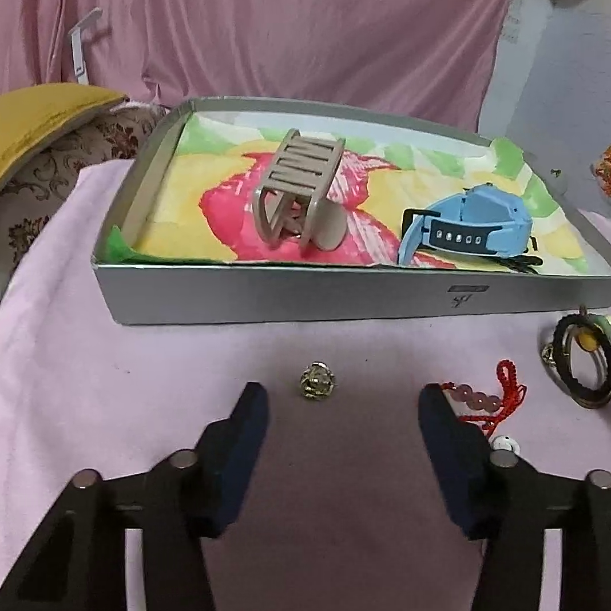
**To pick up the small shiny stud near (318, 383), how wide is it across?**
1.5 centimetres

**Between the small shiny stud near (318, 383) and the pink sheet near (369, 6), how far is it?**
126.1 centimetres

